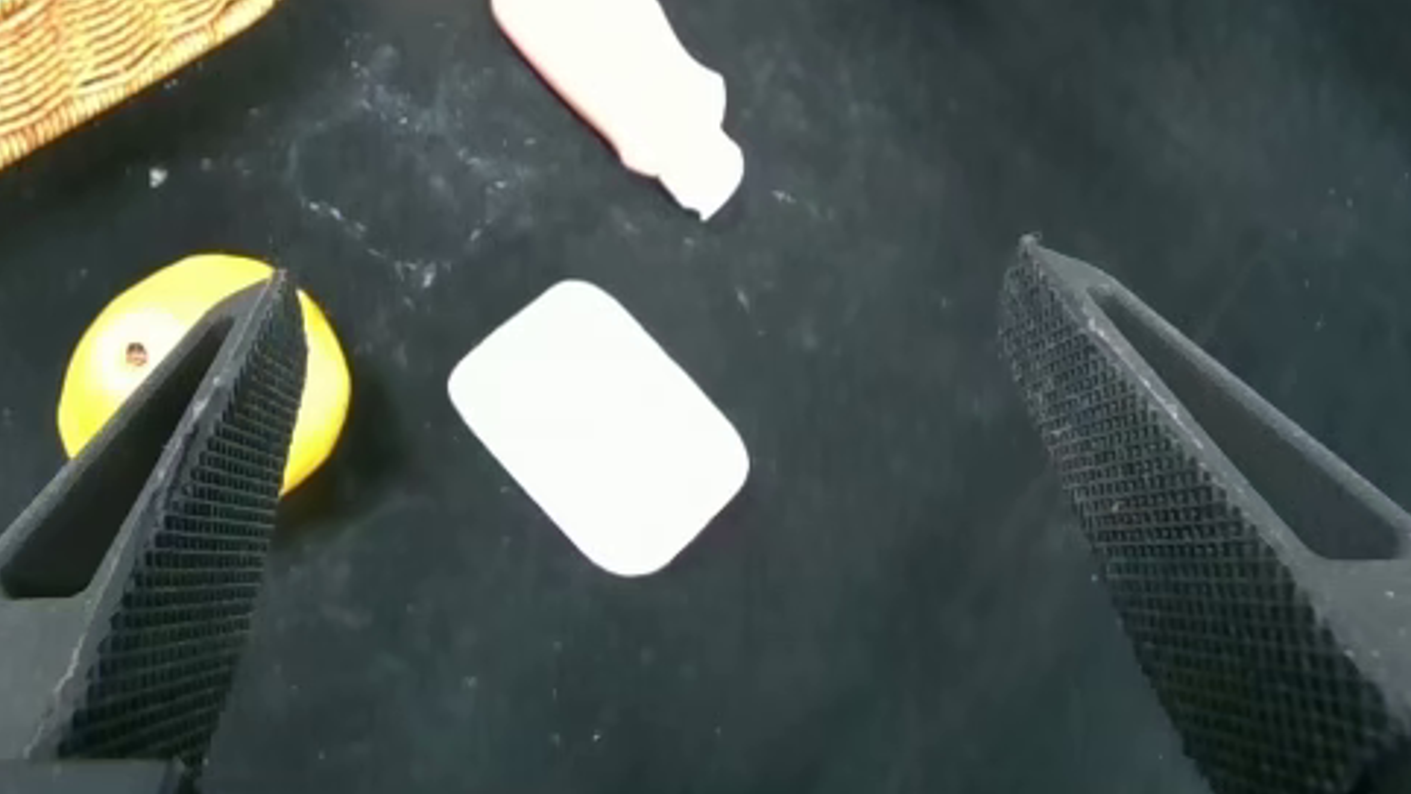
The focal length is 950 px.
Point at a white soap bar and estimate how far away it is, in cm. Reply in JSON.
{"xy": [584, 408], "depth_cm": 29.2}
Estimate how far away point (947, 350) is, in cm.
35.4
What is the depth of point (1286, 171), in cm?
44.6
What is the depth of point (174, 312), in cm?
20.9
